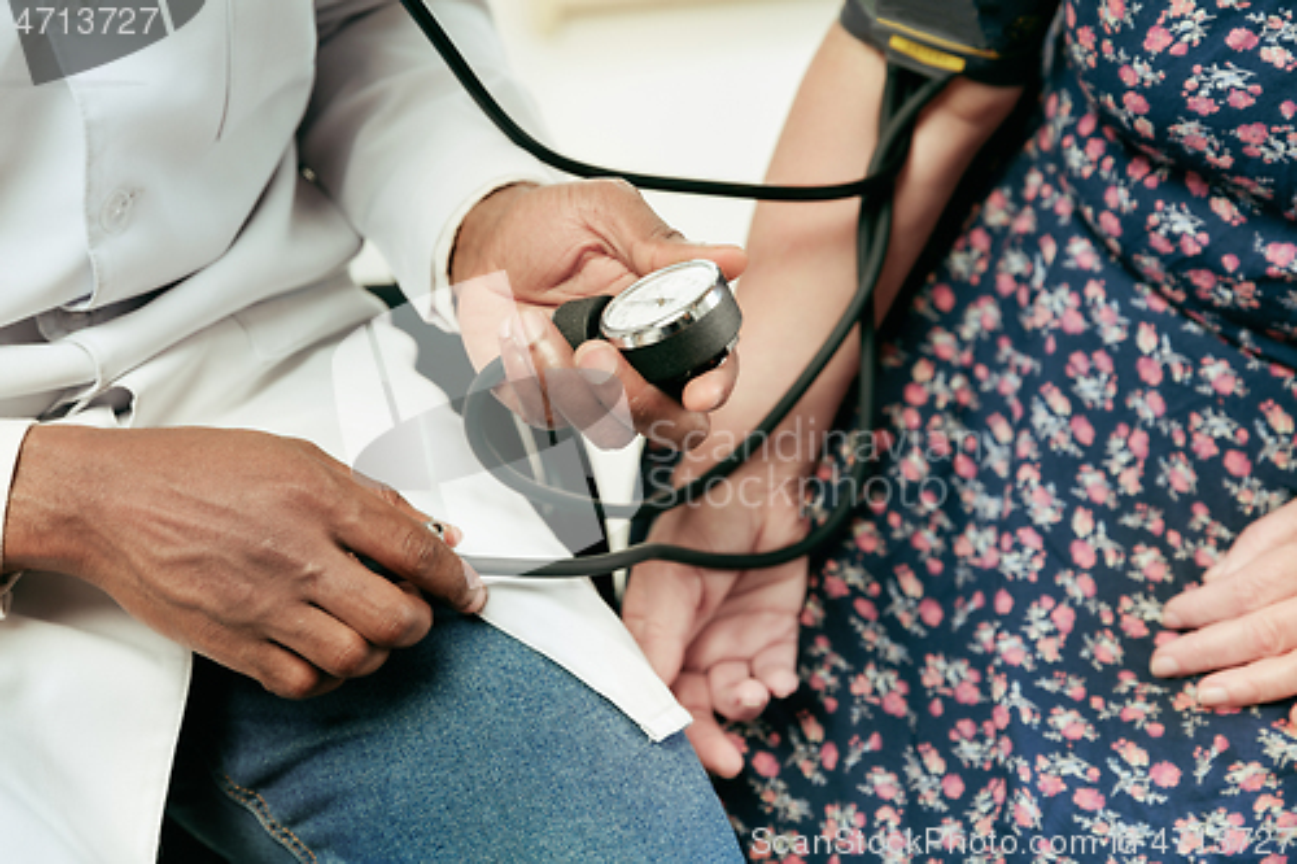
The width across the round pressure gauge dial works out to 1.8 inches.
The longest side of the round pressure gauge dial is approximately 2.8 inches.
